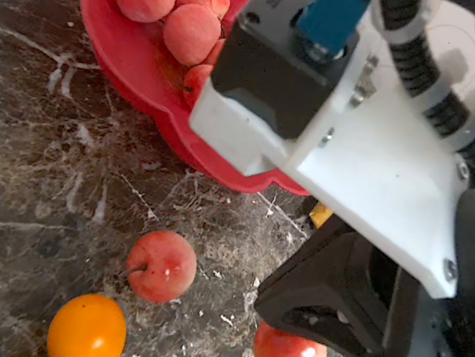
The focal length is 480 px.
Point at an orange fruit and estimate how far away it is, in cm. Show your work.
Pixel: (86, 337)
Edges: (53, 320), (121, 352)
Size in pixels = sqrt((121 - 53)^2 + (352 - 320)^2) = 75 px
Actual size: about 3.2 cm
Depth = focal length * actual size / size in pixels = 480 * 3.2 / 75 = 20.5 cm
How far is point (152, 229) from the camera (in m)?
0.29
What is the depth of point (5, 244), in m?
0.22
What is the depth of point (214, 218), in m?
0.34
